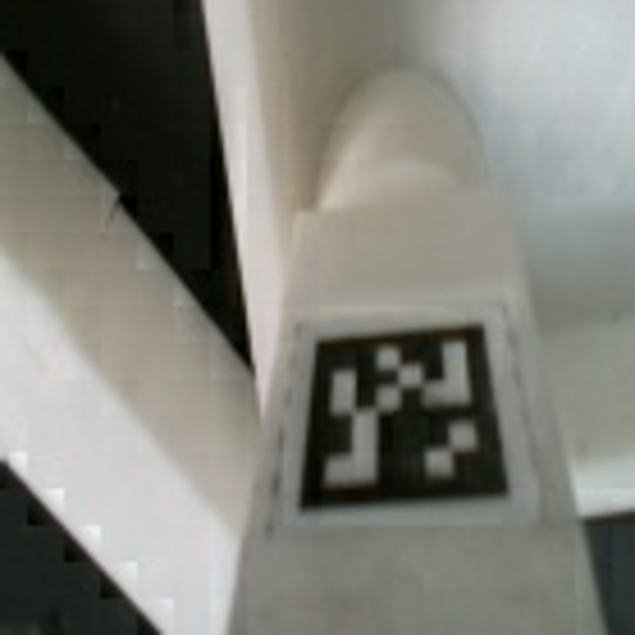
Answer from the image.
Operator: What is the distance between the camera and the point at column 70, row 504? Answer in centimetres. Round it.
Robot: 13 centimeters.
Operator: In this image, which is closer: the point at column 6, row 34 or the point at column 248, row 207?
Robot: The point at column 248, row 207.
Operator: From where this photo was taken, how far away is the point at column 454, row 116? Answer in centimetres. Round it.
Robot: 13 centimeters.
Operator: How far is the point at column 504, row 143 from where the picture was taken? Answer in centimetres. Round it.
Robot: 14 centimeters.
Operator: please estimate depth for the point at column 79, row 171
Answer in centimetres. Round it.
Robot: 14 centimeters.
Operator: How far away does the point at column 102, row 143 sit from the point where this was shot? Answer in centimetres. Round it.
Robot: 15 centimeters.
Operator: I need the actual distance from the point at column 248, row 207 to the point at column 454, row 116, not the on-screen one. Answer in centimetres. Round it.
Robot: 4 centimeters.
Operator: dist the point at column 504, row 143 to the point at column 79, row 171? Answer in centimetres. Round it.
Robot: 8 centimeters.
